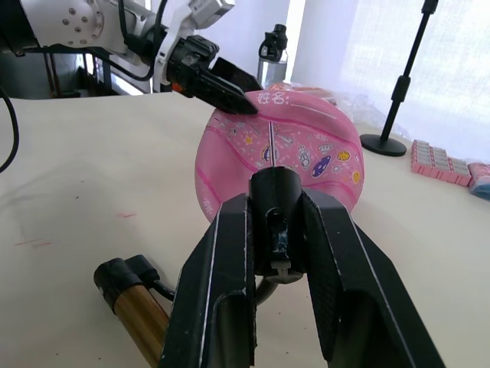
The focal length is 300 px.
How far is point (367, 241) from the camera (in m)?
0.067
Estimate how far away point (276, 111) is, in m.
0.305
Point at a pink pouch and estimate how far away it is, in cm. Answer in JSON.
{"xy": [317, 142], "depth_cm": 29.2}
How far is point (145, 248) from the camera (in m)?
0.301
